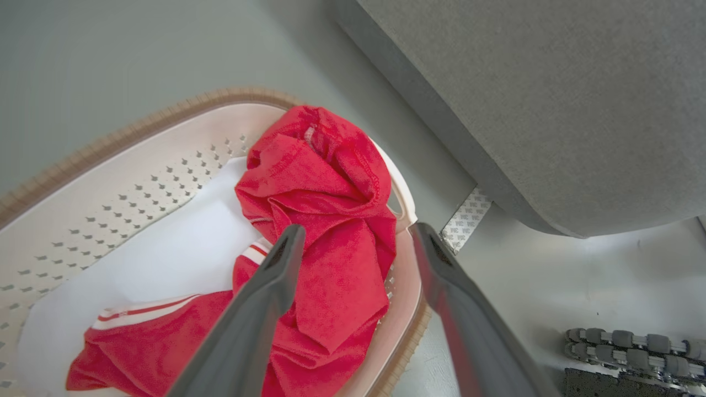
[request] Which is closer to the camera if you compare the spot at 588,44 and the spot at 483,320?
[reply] the spot at 483,320
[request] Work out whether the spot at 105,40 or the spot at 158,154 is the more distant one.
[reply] the spot at 105,40
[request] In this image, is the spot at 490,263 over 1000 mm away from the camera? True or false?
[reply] false
